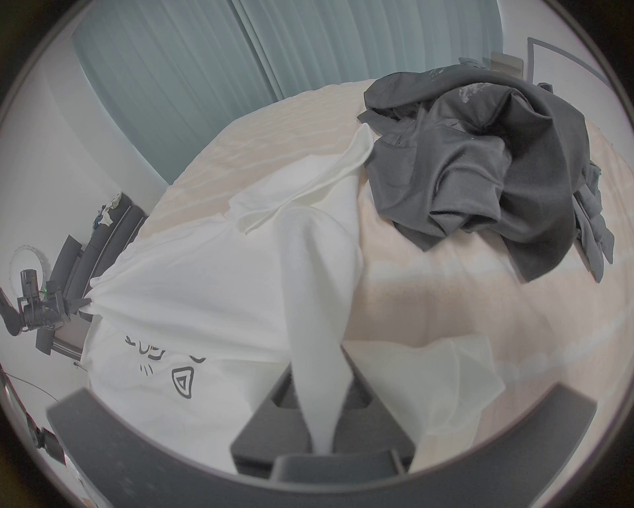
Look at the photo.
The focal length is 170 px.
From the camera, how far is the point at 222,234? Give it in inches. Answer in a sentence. The point at 222,234 is at a depth of 7.2 in.
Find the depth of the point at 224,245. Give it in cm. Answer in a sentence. Looking through the camera, the point at 224,245 is about 17.2 cm away.
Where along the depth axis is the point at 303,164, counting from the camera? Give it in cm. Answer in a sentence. The point at 303,164 sits 17.3 cm from the camera.
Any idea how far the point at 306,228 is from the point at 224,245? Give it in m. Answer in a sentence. distance from the point at 306,228 to the point at 224,245 is roughly 0.114 m
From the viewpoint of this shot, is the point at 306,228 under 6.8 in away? Yes.
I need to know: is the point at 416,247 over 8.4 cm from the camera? Yes.
